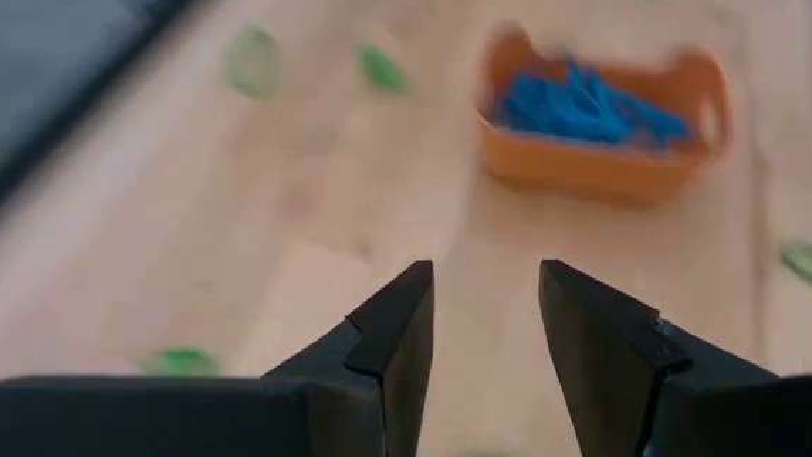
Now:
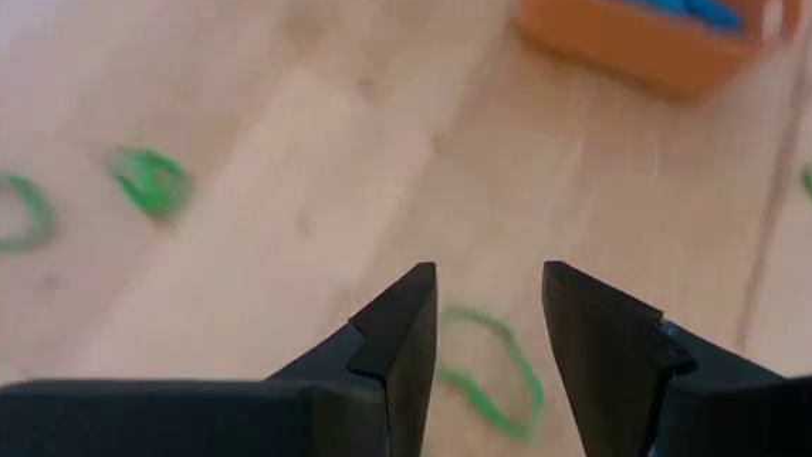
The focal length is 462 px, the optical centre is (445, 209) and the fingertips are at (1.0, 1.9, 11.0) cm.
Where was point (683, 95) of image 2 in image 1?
[649, 202]
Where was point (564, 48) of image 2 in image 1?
[532, 183]
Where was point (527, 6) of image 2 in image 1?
[492, 158]
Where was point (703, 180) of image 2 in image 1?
[686, 277]
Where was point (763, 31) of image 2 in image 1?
[704, 136]
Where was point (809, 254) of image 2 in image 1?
[807, 333]
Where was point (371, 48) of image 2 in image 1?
[361, 208]
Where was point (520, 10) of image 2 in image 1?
[486, 161]
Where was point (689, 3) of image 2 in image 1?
[638, 120]
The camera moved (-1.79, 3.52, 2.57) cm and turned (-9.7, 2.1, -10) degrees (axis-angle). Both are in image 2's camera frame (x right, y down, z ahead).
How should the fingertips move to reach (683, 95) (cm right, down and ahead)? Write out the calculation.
Same point in image 1: (649, 202)
Lens distortion: small
Without the rotation = (649, 202) rotated by (9.7, -2.1, 10) degrees = (636, 158)
Parallax in y = 158 − 95 = 63 px
Pixels from centre = 158 − 209 = -51 px
Depth = (focal length × move down − pixels from centre × move ahead) ÷ parallax = (462 × 3.52 − (-51) × 2.57) ÷ 63 = (1626.24 − (-131.07)) ÷ 63 = 1757.31 ÷ 63 = 27.9 cm
Right of the camera = (x − centre x) × depth ÷ focal length = (683 − 445) × 27.9 ÷ 462 = 14.4 cm
Down from the camera = (y − centre y) × depth ÷ focal length = (95 − 209) × 27.9 ÷ 462 = -6.9 cm
Offset = (right, down, depth) − fingertips = (14.4, -6.9, 27.9) − (1.0, 1.9, 11.0) = (13.4, -8.8, 16.9) cm
Between the fingers? no
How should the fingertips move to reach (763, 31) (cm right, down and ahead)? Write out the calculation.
Same point in image 1: (704, 136)
Lens distortion: small
Without the rotation = (704, 136) rotated by (9.7, -2.1, 10) degrees = (706, 102)
Parallax in y = 102 − 31 = 71 px
Pixels from centre = 102 − 209 = -107 px
Depth = (focal length × move down − pixels from centre × move ahead) ÷ parallax = (462 × 3.52 − (-107) × 2.57) ÷ 71 = (1626.24 − (-274.99)) ÷ 71 = 1901.23 ÷ 71 = 26.8 cm
Right of the camera ≈ 18.7 cm
Down from the camera ≈ -10.4 cm
Offset = (right, down, depth) − fingertips = (18.7, -10.4, 26.8) − (1.0, 1.9, 11.0) = (17.7, -12.3, 15.8) cm
Between the fingers? no
